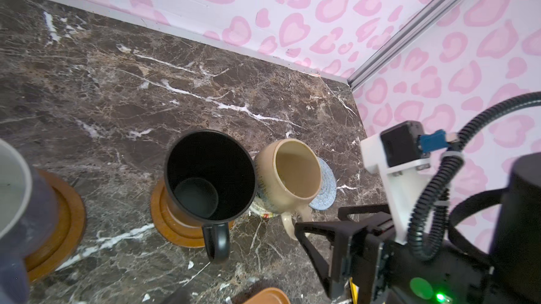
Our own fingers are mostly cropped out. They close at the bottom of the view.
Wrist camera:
The side of the gripper that the brown wooden coaster near (47, 261) is on is the left.
The brown wooden coaster near (47, 261) lies ahead of the gripper tips, along the gripper axis, by 80 millimetres.
